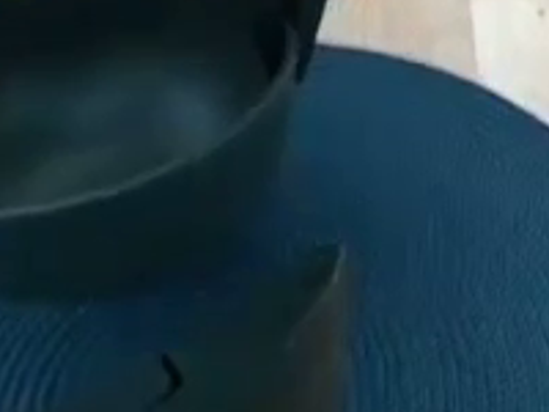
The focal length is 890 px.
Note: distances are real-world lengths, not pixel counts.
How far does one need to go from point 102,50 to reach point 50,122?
34 millimetres

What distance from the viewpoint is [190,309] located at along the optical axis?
1.186 ft

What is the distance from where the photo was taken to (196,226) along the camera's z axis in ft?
0.94

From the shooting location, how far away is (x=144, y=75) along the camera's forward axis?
363 mm

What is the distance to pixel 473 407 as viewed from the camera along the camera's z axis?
0.32m

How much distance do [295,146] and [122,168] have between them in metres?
0.08

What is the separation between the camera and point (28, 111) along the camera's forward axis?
0.36 m

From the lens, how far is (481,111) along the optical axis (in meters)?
0.40

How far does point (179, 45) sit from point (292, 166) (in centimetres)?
7.6

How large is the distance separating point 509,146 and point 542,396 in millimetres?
121

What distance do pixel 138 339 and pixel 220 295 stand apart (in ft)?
0.11

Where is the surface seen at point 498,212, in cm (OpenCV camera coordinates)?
(9.5, 0.3, 36.7)

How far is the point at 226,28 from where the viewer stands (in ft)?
1.15

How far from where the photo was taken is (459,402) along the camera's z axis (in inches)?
12.51

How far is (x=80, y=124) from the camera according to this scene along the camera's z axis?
14.24 inches

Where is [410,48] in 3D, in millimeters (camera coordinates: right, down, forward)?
(70, -80, 444)

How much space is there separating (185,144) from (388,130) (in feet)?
0.31

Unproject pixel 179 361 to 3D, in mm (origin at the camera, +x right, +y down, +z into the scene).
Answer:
(-7, 12, 75)
